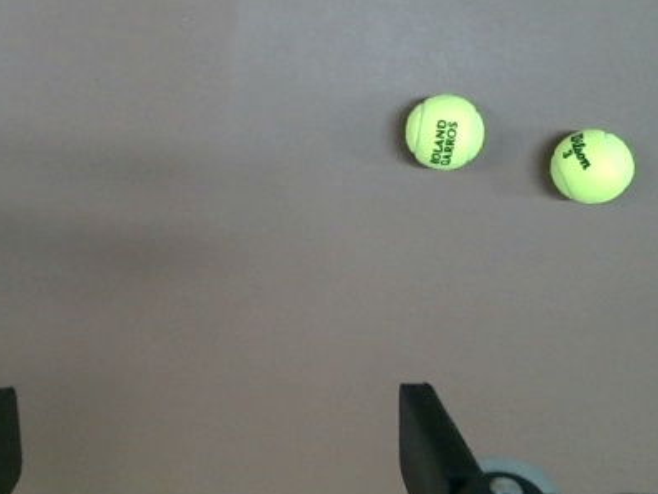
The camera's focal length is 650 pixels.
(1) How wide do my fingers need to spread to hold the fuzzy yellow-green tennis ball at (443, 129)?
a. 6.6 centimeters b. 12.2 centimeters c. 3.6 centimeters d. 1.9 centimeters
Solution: a
